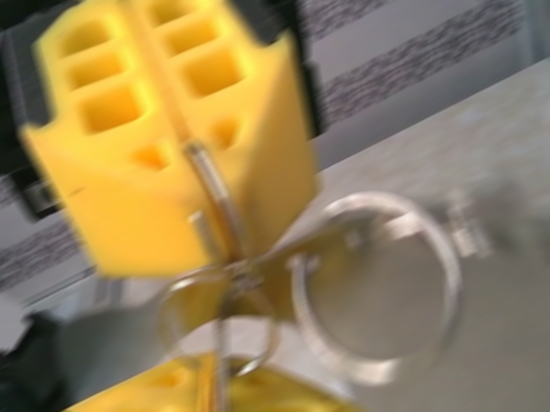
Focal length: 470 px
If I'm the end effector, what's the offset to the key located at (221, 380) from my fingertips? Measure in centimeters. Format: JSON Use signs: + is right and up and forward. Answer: {"right_cm": 0.1, "up_cm": 1.3, "forward_cm": -1.2}
